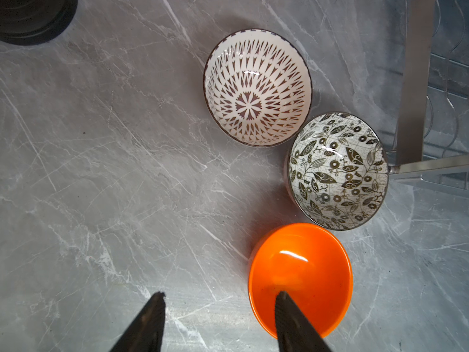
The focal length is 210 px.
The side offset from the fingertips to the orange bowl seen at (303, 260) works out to nine centimetres to the right.
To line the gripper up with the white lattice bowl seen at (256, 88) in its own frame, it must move seven centimetres up.
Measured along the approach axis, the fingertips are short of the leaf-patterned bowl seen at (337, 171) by nineteen centimetres.
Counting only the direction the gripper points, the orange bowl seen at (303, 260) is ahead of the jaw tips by twelve centimetres.
